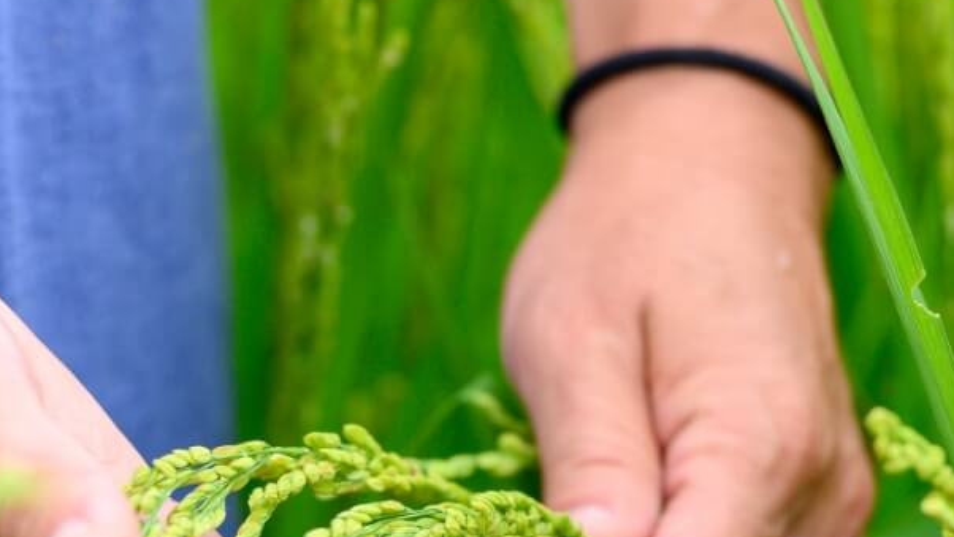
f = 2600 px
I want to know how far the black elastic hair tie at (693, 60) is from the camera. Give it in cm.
66.9 cm

